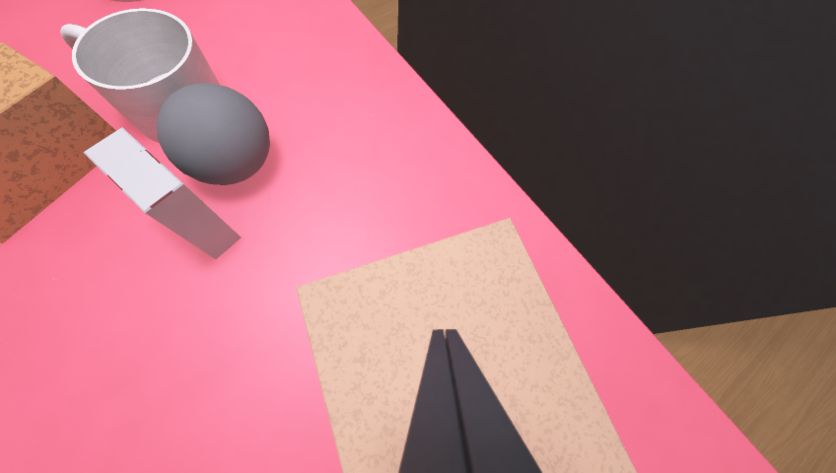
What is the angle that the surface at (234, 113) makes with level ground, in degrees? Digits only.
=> 39
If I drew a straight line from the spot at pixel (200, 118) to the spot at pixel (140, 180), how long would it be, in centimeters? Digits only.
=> 5.3
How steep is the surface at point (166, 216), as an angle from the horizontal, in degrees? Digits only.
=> 90
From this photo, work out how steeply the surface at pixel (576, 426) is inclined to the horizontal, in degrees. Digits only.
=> 0
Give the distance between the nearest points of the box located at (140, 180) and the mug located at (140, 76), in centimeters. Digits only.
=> 4.7
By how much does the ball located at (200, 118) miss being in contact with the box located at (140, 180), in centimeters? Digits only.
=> 0.4
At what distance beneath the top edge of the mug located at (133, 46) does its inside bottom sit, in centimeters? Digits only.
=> 5.1
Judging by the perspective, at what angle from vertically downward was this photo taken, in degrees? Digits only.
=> 22
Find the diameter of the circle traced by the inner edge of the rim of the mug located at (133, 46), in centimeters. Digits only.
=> 6.8
